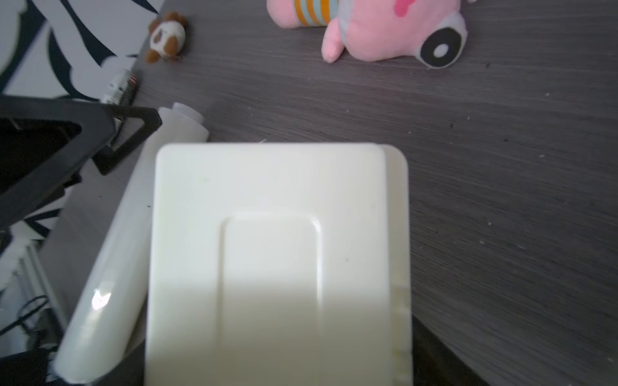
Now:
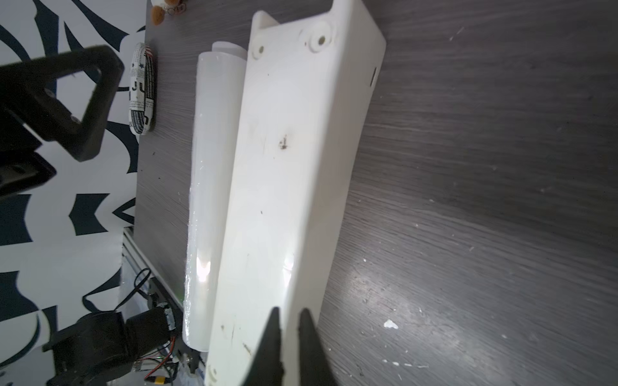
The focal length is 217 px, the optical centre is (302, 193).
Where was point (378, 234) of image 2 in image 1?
hidden
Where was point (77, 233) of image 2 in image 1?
out of view
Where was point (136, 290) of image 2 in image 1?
[18, 323]
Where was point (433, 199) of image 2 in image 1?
hidden
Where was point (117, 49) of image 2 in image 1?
[101, 66]
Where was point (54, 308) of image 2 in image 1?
out of view
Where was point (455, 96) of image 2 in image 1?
hidden
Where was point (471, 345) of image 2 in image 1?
out of view
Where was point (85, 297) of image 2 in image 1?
out of view
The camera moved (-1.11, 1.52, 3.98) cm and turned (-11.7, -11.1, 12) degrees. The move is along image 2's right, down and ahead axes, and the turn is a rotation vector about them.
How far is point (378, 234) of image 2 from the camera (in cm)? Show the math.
Same point in image 1: hidden, so can't triangulate
Estimated depth ≈ 18.1 cm
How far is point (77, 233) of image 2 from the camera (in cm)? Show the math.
Same point in image 1: out of view, so can't triangulate
Estimated depth ≈ 49.1 cm
